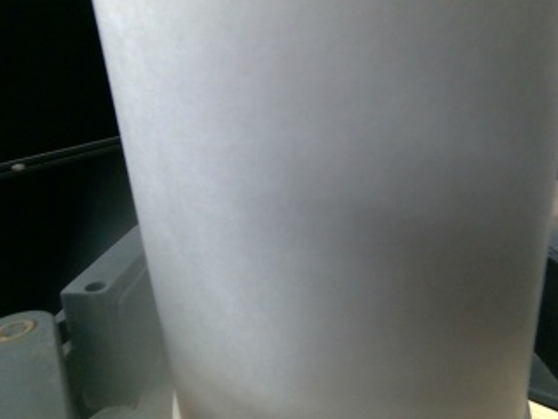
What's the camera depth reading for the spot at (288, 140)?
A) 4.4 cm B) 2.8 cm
A
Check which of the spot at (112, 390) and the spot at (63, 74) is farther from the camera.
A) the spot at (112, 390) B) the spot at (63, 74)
B
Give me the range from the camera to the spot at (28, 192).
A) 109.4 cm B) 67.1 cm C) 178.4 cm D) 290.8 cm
A
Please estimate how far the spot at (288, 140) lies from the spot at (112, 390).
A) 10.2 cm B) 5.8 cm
B
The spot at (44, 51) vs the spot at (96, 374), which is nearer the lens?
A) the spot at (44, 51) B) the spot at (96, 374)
B
